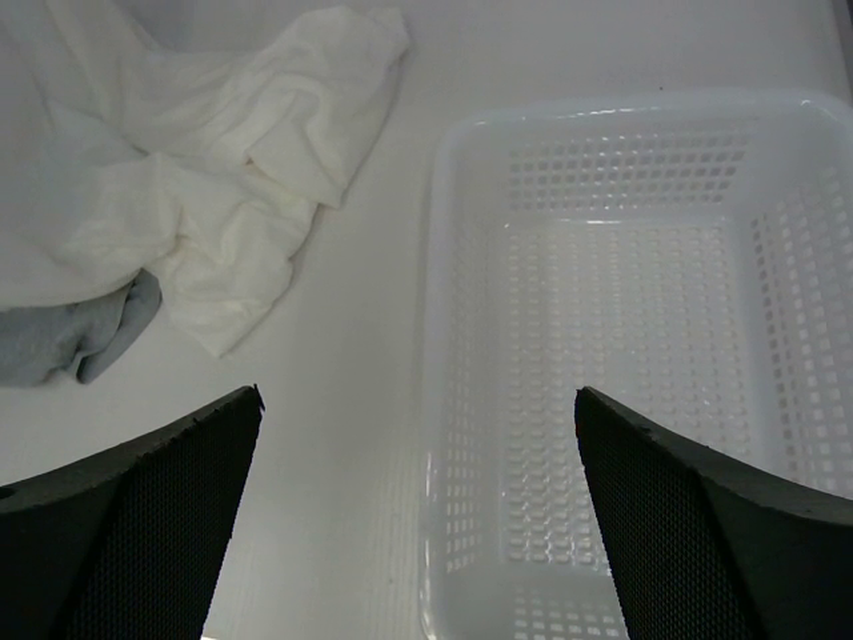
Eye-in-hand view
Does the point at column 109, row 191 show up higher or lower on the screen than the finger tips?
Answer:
higher
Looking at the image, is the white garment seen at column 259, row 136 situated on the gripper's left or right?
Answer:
left
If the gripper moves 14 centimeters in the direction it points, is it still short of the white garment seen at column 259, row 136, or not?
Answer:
yep
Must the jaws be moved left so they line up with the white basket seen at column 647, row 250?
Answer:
nope
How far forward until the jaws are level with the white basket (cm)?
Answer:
~23.3 centimeters
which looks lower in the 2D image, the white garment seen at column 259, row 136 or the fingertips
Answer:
the fingertips
